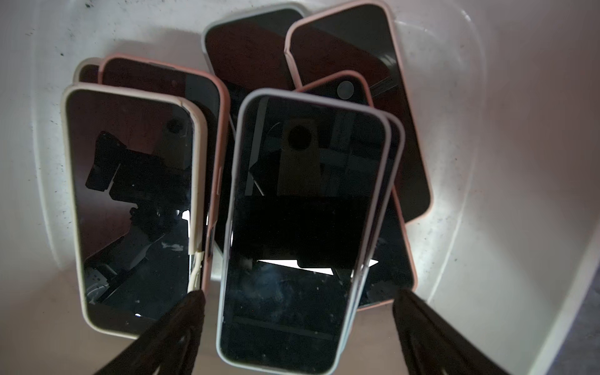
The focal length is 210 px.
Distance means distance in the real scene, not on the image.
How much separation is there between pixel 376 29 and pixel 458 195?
138 mm

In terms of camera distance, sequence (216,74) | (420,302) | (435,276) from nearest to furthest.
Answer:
(420,302)
(216,74)
(435,276)

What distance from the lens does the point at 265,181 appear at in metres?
0.119

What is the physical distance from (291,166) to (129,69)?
0.344 feet

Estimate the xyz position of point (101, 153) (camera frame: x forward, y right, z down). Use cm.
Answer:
(11.9, -11.1, -1.7)

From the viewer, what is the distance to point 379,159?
11.4 centimetres

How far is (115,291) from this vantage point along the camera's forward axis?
136 mm

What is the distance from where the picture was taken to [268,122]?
4.47 inches

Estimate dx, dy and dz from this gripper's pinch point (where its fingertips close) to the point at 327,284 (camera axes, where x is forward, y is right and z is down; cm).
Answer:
(3.0, 1.8, 0.4)

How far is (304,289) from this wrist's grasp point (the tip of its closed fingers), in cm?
3.2

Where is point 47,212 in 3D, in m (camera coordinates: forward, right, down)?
(0.182, -0.216, 0.022)

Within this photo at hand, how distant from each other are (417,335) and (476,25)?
19.6cm

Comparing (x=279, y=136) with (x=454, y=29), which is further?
(x=454, y=29)

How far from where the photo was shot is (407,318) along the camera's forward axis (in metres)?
0.085

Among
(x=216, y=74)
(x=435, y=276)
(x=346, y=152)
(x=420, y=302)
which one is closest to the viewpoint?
(x=420, y=302)

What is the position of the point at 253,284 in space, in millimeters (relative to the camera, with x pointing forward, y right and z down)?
(125, -25, 55)

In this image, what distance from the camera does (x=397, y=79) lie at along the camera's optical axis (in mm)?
145

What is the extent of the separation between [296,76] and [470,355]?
149mm

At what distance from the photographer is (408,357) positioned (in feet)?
0.276

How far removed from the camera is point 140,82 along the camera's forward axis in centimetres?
11.9

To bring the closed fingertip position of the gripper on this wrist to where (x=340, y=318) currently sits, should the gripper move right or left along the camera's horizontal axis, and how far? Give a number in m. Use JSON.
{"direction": "right", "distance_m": 0.026}

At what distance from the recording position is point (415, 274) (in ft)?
0.501

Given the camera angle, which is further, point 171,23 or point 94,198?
point 171,23

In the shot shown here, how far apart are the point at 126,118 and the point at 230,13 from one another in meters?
0.100

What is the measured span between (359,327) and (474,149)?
0.563ft

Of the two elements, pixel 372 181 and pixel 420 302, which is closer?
pixel 420 302

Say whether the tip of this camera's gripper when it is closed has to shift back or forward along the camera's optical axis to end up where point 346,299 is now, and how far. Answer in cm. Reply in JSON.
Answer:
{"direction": "forward", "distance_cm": 3.1}
